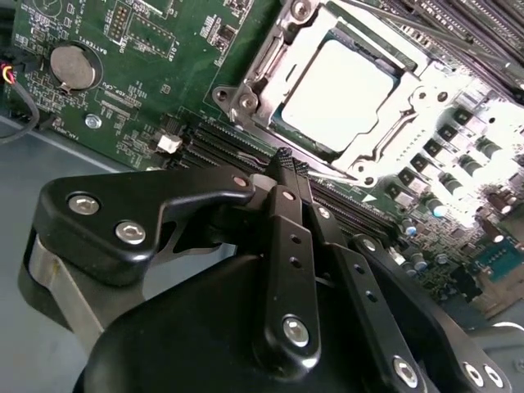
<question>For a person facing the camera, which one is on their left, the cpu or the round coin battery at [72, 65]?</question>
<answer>The cpu.</answer>
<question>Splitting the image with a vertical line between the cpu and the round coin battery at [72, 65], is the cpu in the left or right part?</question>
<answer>Right.</answer>
